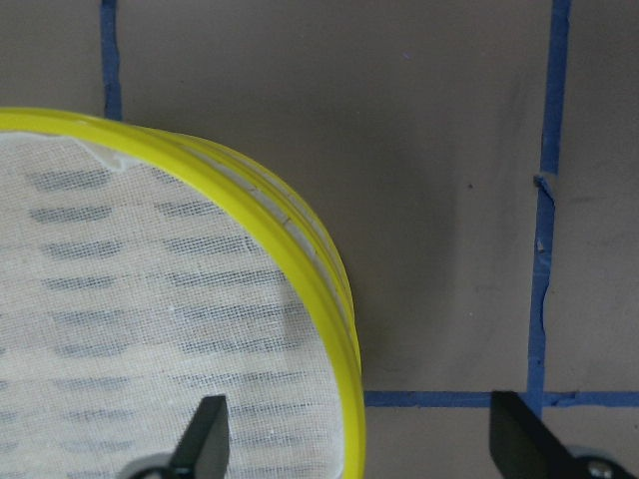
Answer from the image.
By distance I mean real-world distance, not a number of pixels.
direct distance the spot at x=22, y=348–the spot at x=5, y=449 ... 0.046 m.
the spot at x=533, y=327 depth value ... 0.269 m.
closer to camera (the spot at x=26, y=106 vs the spot at x=133, y=243) ... The spot at x=133, y=243.
